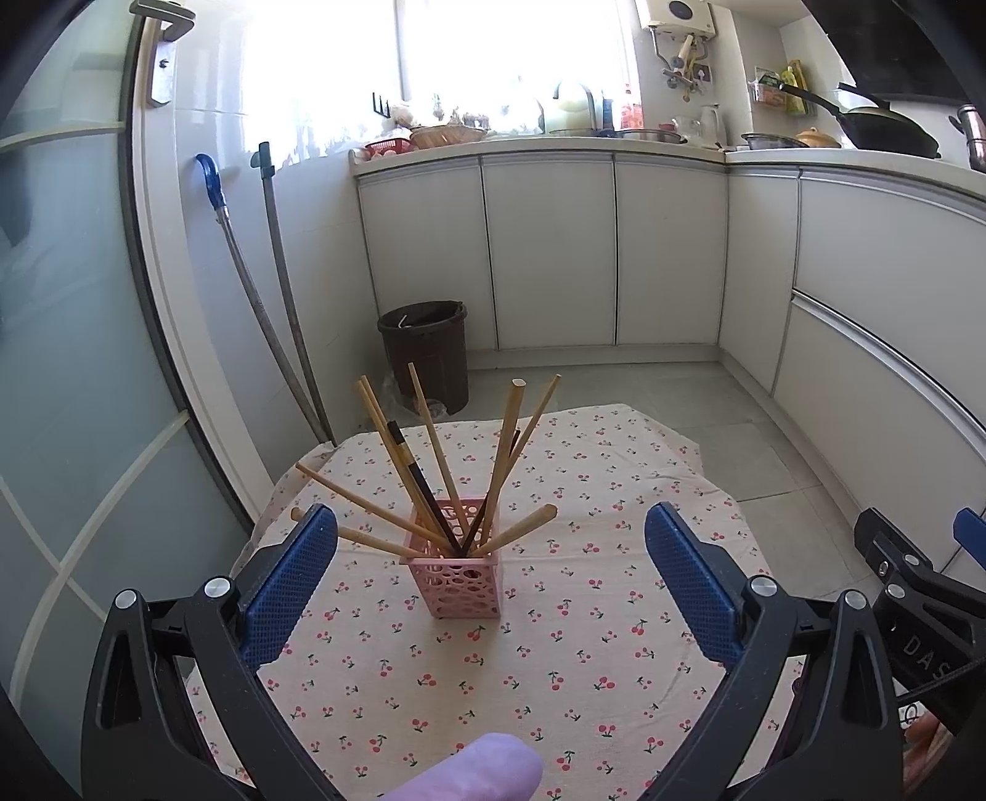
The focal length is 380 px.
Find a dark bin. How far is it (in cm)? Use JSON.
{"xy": [425, 350], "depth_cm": 100.8}
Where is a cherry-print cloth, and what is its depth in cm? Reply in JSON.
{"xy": [555, 647], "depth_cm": 28.7}
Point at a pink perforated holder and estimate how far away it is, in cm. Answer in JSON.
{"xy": [459, 581], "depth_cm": 28.4}
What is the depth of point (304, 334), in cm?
81.5
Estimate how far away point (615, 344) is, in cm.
127.0
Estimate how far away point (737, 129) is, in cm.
104.3
